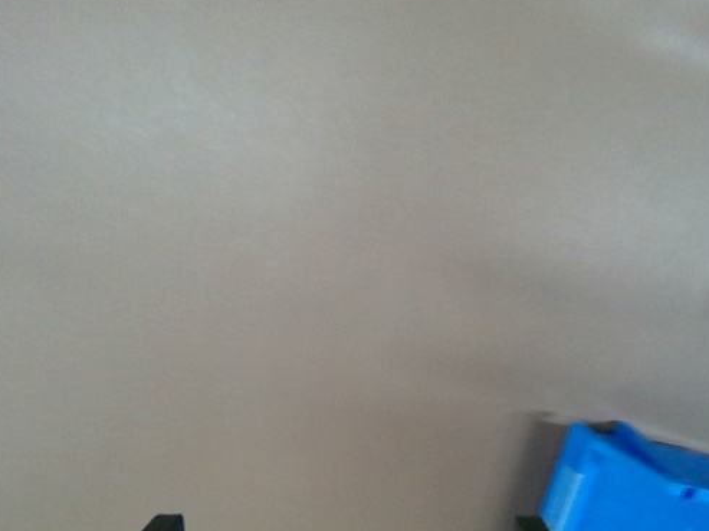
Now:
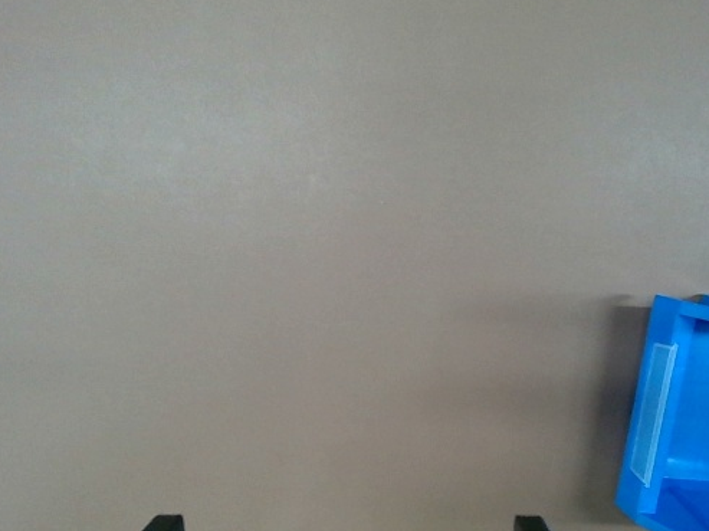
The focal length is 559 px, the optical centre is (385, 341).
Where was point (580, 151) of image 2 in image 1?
[526, 278]
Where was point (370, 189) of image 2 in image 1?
[324, 281]
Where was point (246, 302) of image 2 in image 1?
[190, 368]
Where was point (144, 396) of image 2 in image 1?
[76, 441]
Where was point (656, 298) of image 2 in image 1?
[573, 425]
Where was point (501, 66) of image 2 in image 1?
[465, 189]
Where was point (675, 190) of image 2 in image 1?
[607, 326]
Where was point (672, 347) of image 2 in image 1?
[579, 475]
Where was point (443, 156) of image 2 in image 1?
[399, 262]
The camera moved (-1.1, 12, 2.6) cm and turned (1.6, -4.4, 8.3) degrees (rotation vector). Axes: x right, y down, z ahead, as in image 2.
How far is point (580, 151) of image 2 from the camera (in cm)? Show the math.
Match in image 1: (526, 278)
Lens distortion: small
Corrected for the turn = (526, 278) rotated by (-1.6, 4.4, -8.3) degrees = (562, 269)
Shift in y = 269 - 151 = 118 px
Pixels from centre = 269 - 341 = -72 px
Depth = (focal length · move down - pixels from centre · move ahead) / shift = (559 · 12 - (-72) · 2.6) / 118 = (6708 - (-187.2)) / 118 = 6895.2 / 118 = 58.4 cm
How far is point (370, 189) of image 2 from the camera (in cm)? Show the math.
Match in image 1: (324, 281)
Lens distortion: small
Corrected for the turn = (324, 281) rotated by (-1.6, 4.4, -8.3) degrees = (360, 303)
Shift in y = 303 - 189 = 114 px
Pixels from centre = 303 - 341 = -38 px
Depth = (focal length · move down - pixels from centre · move ahead) / shift = (559 · 12 - (-38) · 2.6) / 114 = (6708 - (-98.8)) / 114 = 6806.8 / 114 = 59.7 cm
